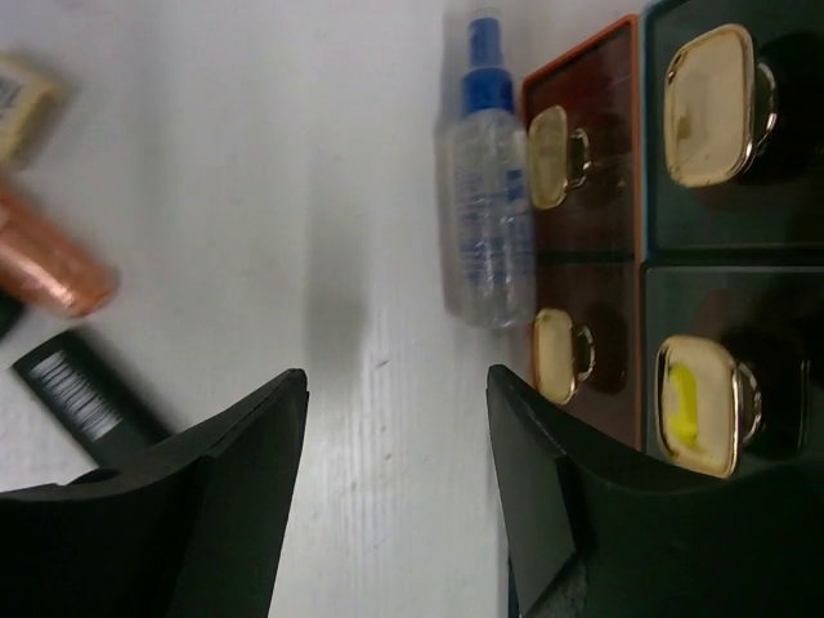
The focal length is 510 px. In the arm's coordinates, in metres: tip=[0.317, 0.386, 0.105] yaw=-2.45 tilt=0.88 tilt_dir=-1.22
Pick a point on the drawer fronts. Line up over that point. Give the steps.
Drawer fronts: at (586, 245)
Where the gripper would land: (337, 348)
Error right in the image ≈ 0.088 m
Error up in the image ≈ 0.042 m
Image right, in the arm's axes = (cos(yaw), sin(yaw)) = (cos(-2.45), sin(-2.45)) = (-0.770, -0.638)
Image up, in the arm's axes = (-sin(yaw), cos(yaw)) = (0.638, -0.770)
Move = error right × image right + error up × image up = 0.088 × (-0.770, -0.638) + 0.042 × (0.638, -0.770) = (-0.041, -0.088) m
Target = tip + move = (0.317, 0.386) + (-0.041, -0.088) = (0.276, 0.298) m
Length of the move = √((-0.041)² + (-0.088)²) = 0.097 m
Lined up before moving (within 0.02 m)? 0.097 ≥ 0.02, so no
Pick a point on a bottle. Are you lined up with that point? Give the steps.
Bottle: at (487, 219)
Where the gripper would land: (337, 348)
Error right in the image ≈ 0.057 m
Error up in the image ≈ 0.054 m
Image right, in the arm's axes = (cos(yaw), sin(yaw)) = (cos(-2.45), sin(-2.45)) = (-0.770, -0.638)
Image up, in the arm's axes = (-sin(yaw), cos(yaw)) = (0.638, -0.770)
Move = error right × image right + error up × image up = 0.057 × (-0.770, -0.638) + 0.054 × (0.638, -0.770) = (-0.009, -0.078) m
Target = tip + move = (0.317, 0.386) + (-0.009, -0.078) = (0.308, 0.308) m
Length of the move = √((-0.009)² + (-0.078)²) = 0.079 m
Lined up (within 0.02 m)? 0.079 ≥ 0.02, so no
